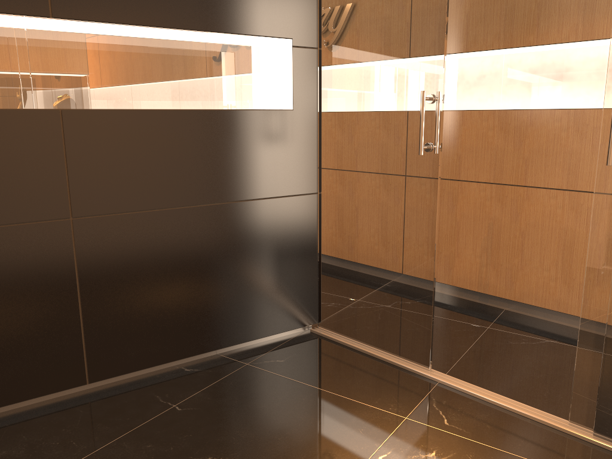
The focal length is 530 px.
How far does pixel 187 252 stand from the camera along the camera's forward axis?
9.66 feet

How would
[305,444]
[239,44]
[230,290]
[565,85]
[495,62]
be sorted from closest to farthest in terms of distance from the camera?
[305,444]
[239,44]
[230,290]
[565,85]
[495,62]

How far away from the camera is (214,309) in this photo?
3.10m

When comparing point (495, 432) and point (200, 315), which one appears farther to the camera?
point (200, 315)

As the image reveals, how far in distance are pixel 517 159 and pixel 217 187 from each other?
208 centimetres

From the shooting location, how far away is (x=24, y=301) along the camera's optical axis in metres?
2.52

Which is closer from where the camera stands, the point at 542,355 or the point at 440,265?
the point at 542,355

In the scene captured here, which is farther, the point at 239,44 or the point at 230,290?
the point at 230,290

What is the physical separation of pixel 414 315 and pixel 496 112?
1.66 m

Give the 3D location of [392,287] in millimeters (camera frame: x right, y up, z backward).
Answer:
(500, -335, -3046)

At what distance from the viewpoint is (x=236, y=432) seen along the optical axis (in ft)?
7.95

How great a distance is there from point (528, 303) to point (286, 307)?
173 centimetres

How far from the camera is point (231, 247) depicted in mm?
3093

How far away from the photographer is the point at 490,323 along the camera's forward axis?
367 cm

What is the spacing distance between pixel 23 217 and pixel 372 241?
1822 mm

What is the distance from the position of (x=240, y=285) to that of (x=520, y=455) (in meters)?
1.71

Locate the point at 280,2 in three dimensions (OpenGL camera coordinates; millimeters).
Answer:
(-144, 1284, -3000)

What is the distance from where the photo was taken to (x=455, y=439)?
236cm

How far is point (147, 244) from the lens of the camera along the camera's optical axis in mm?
2810

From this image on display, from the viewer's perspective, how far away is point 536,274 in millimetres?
3667

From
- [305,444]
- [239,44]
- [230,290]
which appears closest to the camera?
[305,444]

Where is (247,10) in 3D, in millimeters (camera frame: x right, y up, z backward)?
(-319, 1198, -2898)

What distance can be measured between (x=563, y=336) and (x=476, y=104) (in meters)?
1.70
